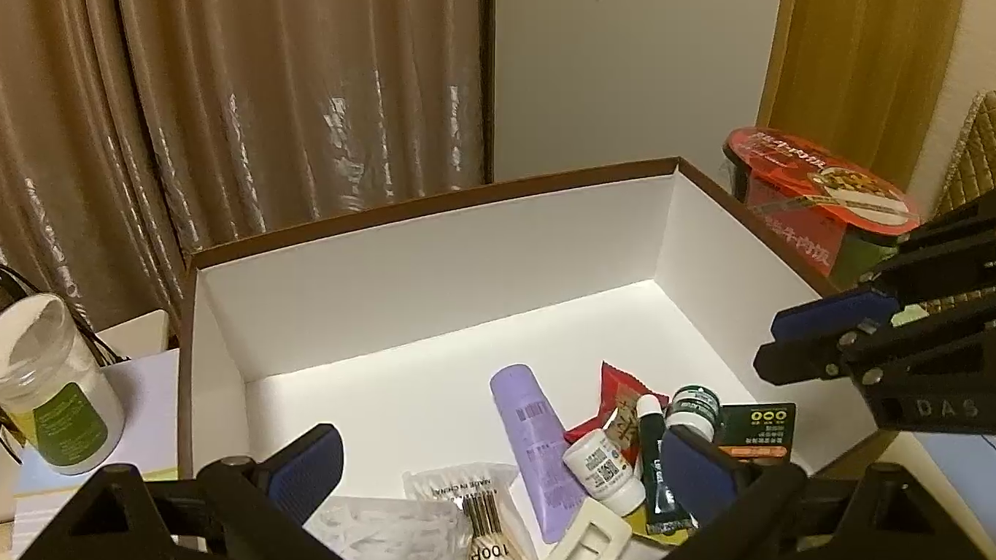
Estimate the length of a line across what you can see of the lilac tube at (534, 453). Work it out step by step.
Physical size ≈ 3.2 cm
Opposite edges: (515, 460), (566, 442)
Apparent size = √((566 - 515)² + (460 - 442)²) = 54 px
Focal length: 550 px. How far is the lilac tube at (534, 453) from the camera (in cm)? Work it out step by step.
Distance from the camera = focal length · physical size / apparent size = 550 · 3.2 / 54 = 32.6 cm
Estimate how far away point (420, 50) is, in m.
1.14
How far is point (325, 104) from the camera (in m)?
1.15
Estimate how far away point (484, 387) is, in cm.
36.3
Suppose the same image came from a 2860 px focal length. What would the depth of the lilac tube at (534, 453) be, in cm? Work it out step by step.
Distance from the camera = focal length · physical size / apparent size = 2860 · 3.2 / 54 = 169.5 cm
